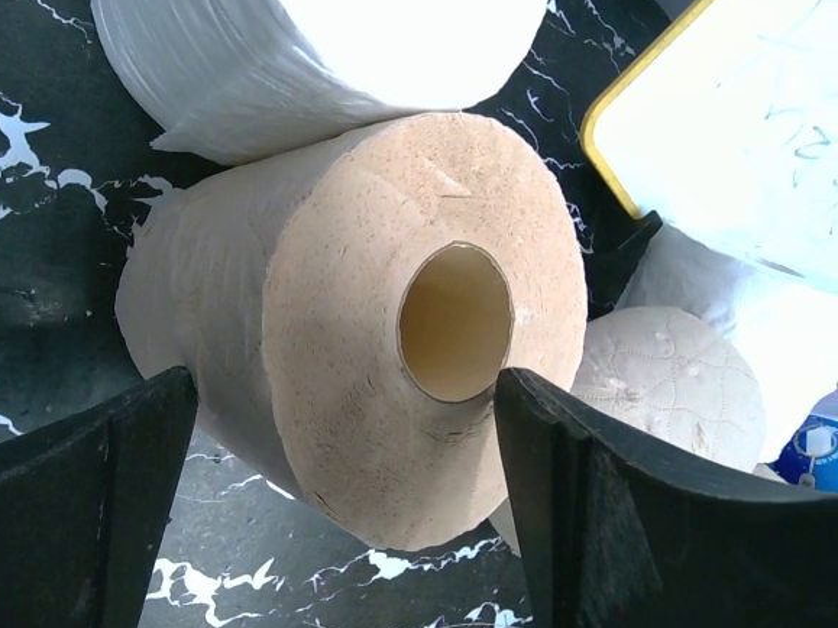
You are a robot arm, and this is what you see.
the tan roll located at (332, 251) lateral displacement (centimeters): 0.1 to the left
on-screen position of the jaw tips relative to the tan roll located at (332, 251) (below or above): below
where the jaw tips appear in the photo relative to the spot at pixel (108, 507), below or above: above
